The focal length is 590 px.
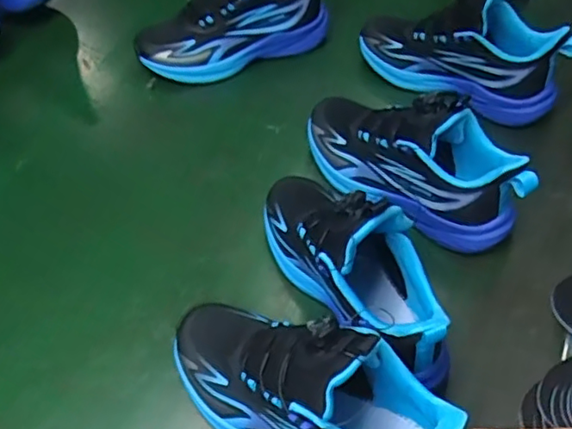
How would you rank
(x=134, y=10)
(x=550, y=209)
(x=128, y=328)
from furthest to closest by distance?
1. (x=134, y=10)
2. (x=550, y=209)
3. (x=128, y=328)

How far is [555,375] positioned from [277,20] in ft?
1.677

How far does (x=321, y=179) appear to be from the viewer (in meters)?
0.635

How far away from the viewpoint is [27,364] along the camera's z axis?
0.524 meters

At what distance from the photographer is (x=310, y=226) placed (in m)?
0.515

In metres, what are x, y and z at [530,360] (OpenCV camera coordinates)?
(0.212, 0.127, 0.500)

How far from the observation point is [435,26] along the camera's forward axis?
0.637 metres

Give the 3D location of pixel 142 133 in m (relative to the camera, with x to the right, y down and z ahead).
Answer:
(-0.161, -0.091, 0.683)

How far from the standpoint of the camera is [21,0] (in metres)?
0.812

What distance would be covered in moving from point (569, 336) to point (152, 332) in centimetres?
36.1

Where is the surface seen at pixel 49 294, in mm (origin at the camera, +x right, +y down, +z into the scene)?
(-218, 74, 562)

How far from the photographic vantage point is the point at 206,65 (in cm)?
72.6

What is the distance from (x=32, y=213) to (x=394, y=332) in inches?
15.86

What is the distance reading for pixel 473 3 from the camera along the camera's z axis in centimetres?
59.7

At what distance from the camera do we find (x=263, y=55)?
2.466 ft

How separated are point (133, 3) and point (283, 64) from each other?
0.451 metres

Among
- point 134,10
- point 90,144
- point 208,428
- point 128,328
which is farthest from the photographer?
point 134,10

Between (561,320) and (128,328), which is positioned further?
(128,328)

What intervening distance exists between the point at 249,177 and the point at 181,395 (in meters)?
0.242

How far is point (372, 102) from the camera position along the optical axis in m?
0.727

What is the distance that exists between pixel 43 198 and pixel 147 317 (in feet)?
0.623

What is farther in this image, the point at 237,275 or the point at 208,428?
the point at 237,275

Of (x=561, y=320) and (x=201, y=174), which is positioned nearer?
(x=561, y=320)
